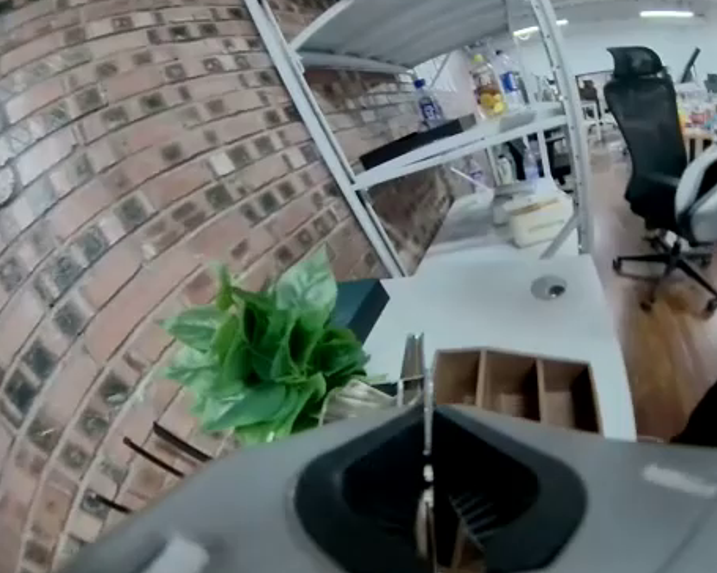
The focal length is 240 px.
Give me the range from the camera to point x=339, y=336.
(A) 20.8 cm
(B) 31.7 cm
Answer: (B) 31.7 cm
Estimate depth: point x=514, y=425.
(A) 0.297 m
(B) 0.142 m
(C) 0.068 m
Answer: (C) 0.068 m
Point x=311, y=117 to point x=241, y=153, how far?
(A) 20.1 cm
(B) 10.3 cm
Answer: (A) 20.1 cm
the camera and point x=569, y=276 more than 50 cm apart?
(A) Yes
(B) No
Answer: (B) No
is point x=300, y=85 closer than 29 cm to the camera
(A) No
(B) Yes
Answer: (A) No
